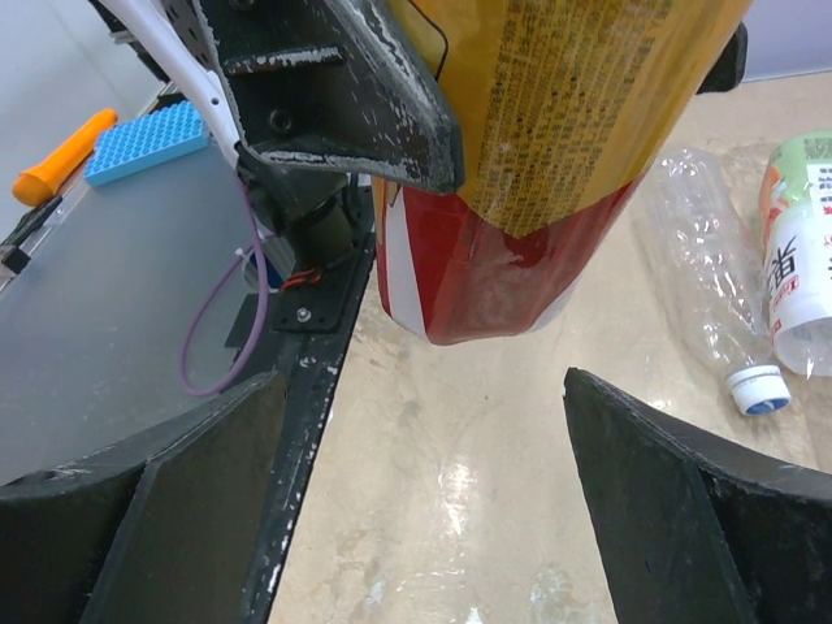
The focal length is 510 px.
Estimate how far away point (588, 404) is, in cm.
12.4
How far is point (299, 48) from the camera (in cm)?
11.2
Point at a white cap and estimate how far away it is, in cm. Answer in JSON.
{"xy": [758, 386], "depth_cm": 31.8}
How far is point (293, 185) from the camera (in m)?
0.42
